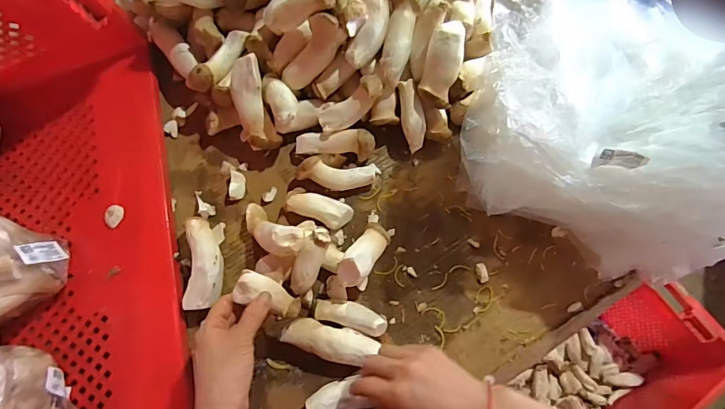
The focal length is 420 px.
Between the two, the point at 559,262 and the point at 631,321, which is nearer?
the point at 559,262

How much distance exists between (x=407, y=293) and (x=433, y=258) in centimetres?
5.6

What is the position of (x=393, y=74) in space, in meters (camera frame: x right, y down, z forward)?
(0.039, -0.166, 0.533)

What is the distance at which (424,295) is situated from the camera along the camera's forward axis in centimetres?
51.8

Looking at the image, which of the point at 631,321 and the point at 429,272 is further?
the point at 631,321

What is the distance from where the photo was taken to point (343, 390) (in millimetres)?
456

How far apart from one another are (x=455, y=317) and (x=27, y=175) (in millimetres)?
596

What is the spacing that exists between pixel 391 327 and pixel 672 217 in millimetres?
317

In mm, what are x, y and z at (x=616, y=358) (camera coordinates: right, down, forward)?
(711, 431, 1178)

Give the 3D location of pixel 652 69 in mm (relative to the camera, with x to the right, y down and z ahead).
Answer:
(320, -149, 463)

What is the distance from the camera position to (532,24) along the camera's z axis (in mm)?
446

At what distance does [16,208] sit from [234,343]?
39.4 cm

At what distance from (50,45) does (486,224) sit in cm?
59.7

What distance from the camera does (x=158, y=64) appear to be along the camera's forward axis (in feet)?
2.029

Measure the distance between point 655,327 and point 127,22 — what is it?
1.306m

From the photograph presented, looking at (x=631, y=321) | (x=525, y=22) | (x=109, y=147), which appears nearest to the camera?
(x=525, y=22)

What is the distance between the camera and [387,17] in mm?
525

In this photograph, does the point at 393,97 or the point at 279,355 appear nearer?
the point at 279,355

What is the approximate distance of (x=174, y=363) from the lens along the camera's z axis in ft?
1.573

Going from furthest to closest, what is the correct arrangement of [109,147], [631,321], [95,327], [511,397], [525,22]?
[631,321], [109,147], [95,327], [525,22], [511,397]

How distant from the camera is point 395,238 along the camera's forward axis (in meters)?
0.540

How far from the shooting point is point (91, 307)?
1.670 ft

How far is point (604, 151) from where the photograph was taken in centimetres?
42.9
